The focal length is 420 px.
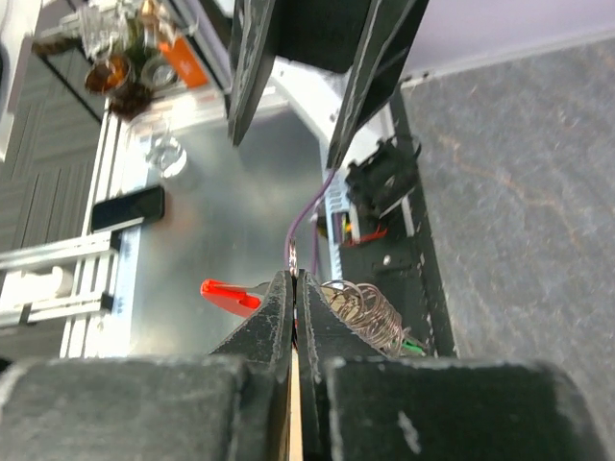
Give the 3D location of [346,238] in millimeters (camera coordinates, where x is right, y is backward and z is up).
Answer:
(60, -642, -13)

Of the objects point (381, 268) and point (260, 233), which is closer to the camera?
point (381, 268)

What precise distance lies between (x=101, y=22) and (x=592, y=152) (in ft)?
3.043

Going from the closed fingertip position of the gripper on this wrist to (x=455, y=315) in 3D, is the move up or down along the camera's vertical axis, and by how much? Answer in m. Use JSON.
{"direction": "down", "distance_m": 0.097}

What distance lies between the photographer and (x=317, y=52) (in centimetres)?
20.5

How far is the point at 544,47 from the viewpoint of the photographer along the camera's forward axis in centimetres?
70.4

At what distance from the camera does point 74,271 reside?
0.735 meters

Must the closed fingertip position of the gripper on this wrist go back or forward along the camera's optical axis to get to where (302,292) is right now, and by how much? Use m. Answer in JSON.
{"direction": "back", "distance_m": 0.029}

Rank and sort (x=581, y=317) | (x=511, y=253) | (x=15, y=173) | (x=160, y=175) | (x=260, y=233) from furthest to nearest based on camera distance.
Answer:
(x=15, y=173) → (x=160, y=175) → (x=260, y=233) → (x=511, y=253) → (x=581, y=317)

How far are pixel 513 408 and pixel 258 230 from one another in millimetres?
658

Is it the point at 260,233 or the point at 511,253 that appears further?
the point at 260,233

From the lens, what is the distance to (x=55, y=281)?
719 millimetres

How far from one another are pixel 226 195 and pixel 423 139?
347 millimetres

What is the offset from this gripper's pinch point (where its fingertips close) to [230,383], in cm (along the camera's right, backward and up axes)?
(-0.2, 11.5, 0.5)

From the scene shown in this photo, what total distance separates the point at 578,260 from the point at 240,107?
22.22 inches

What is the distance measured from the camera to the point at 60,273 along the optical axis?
0.723 metres

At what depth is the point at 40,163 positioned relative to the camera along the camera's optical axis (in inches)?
81.43

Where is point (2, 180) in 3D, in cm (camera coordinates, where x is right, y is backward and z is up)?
(-156.9, -208.6, 26.0)

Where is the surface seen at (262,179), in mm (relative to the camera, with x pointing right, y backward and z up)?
(-78, -723, 90)

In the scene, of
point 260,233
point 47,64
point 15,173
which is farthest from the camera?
point 15,173

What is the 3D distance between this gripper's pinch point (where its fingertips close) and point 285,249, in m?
0.505

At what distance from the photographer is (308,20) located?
0.196m

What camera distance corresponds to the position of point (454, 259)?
592 millimetres

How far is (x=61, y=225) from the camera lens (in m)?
1.859

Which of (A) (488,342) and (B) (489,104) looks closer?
(A) (488,342)

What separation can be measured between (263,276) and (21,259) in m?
0.468

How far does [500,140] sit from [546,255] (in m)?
0.197
